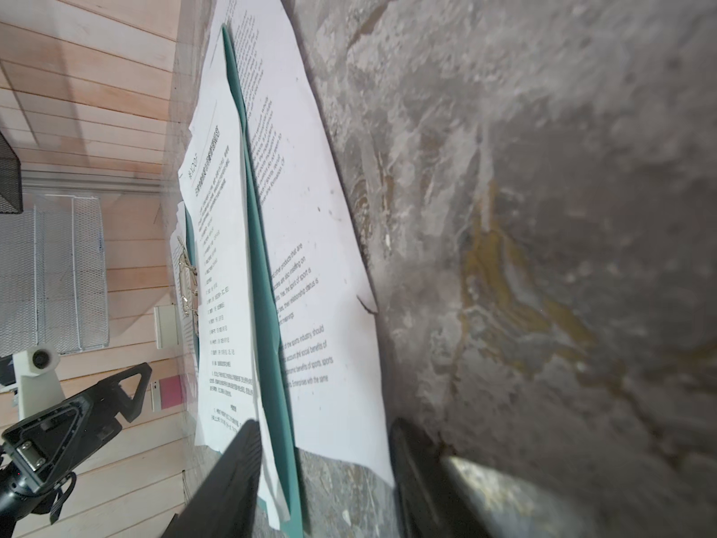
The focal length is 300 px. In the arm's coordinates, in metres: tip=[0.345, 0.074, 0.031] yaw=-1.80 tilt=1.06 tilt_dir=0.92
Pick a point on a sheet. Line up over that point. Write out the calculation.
Sheet: at (322, 288)
Where the gripper would land: (375, 413)
Offset right in the image ~ -0.032 m
Offset up in the image ~ 0.037 m
Image right, in the arm's axes = (cos(yaw), sin(yaw)) = (cos(-1.80), sin(-1.80)) = (-0.227, -0.974)
Image up, in the arm's axes = (-sin(yaw), cos(yaw)) = (0.974, -0.227)
Move = offset right * image right + offset up * image up = -0.032 * (-0.227, -0.974) + 0.037 * (0.974, -0.227) = (0.043, 0.023) m
Goal = tip + move = (0.345, 0.074) + (0.043, 0.023) = (0.388, 0.097) m
Length of the move = sqrt(0.043**2 + 0.023**2) = 0.049 m
Already lined up (within 0.02 m)? 0.049 >= 0.02, so no
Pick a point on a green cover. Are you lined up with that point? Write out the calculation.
Green cover: at (274, 398)
Where the gripper would land: (375, 413)
Offset right in the image ~ -0.082 m
Offset up in the image ~ -0.031 m, after correcting for the viewing angle (in raw pixels, the point is above the landing spot)
Image right, in the arm's axes = (cos(yaw), sin(yaw)) = (cos(-1.80), sin(-1.80)) = (-0.227, -0.974)
Image up, in the arm's axes = (-sin(yaw), cos(yaw)) = (0.974, -0.227)
Move = offset right * image right + offset up * image up = -0.082 * (-0.227, -0.974) + (-0.031) * (0.974, -0.227) = (-0.012, 0.087) m
Goal = tip + move = (0.345, 0.074) + (-0.012, 0.087) = (0.333, 0.161) m
Length of the move = sqrt((-0.012)**2 + 0.087**2) = 0.088 m
Lined up (within 0.02 m)? 0.088 >= 0.02, so no
